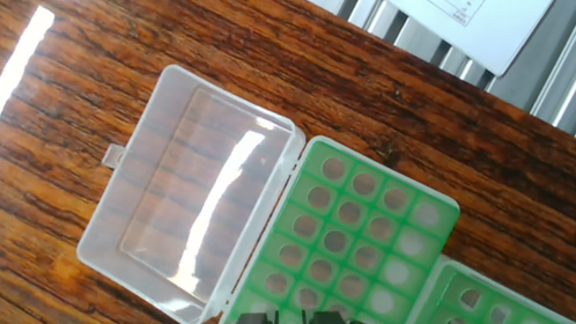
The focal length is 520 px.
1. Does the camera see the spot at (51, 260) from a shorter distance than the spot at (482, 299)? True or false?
False.
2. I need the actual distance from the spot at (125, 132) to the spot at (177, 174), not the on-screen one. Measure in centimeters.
About 5.2 cm.
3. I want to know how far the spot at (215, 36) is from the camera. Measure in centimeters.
Somewhere near 40.7 cm.
